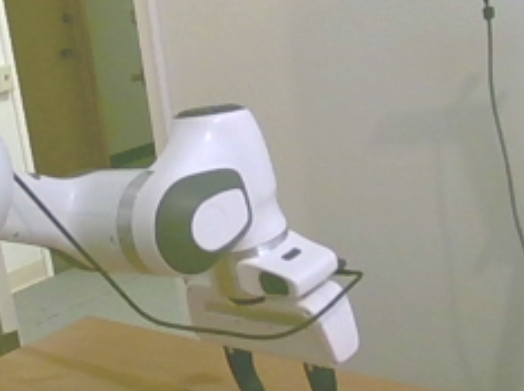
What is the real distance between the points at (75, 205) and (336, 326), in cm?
26.0
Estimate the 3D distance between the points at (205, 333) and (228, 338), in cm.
3.4
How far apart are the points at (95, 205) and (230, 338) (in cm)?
22.3
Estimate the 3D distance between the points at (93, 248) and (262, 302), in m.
0.172
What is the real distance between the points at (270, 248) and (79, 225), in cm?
17.7
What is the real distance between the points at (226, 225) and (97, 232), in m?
0.114
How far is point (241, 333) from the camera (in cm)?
89.6
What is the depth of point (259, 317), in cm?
86.7
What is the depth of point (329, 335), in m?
0.803
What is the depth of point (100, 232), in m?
0.775
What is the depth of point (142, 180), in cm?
76.0
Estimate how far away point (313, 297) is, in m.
0.804
